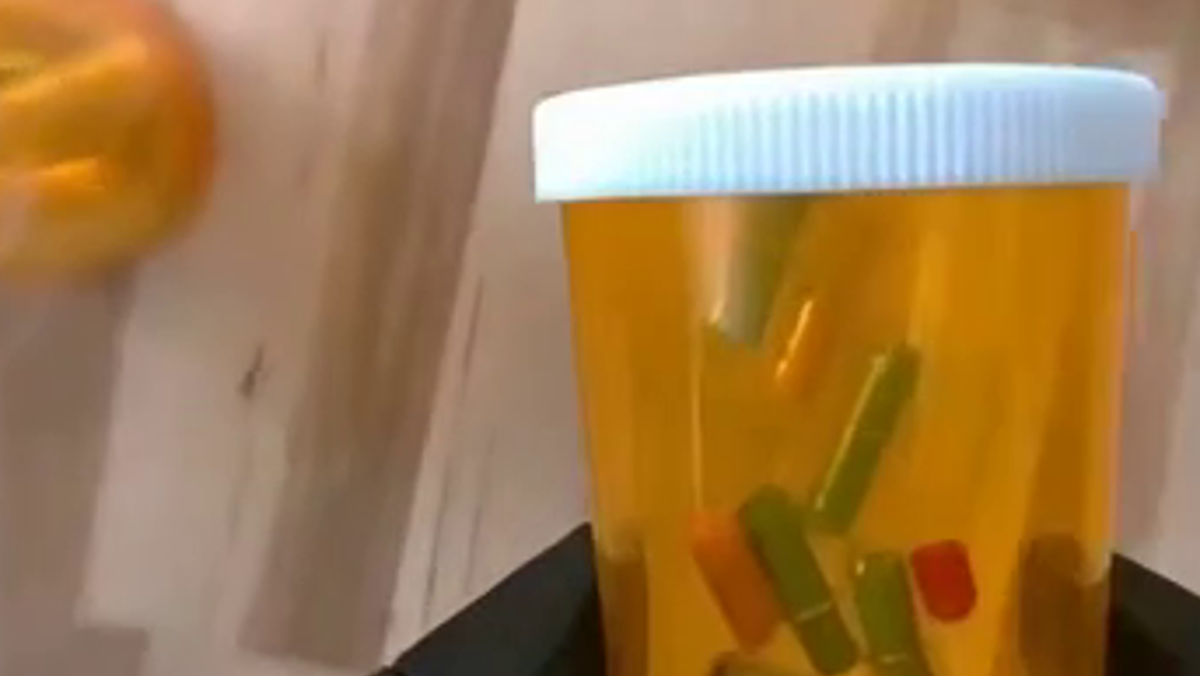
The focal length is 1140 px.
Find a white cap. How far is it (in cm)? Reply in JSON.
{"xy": [834, 127], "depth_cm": 7.1}
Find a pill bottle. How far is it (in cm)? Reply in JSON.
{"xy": [851, 222], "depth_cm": 7.4}
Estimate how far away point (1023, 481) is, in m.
0.08
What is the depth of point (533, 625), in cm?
8.2
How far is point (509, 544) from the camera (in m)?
0.16
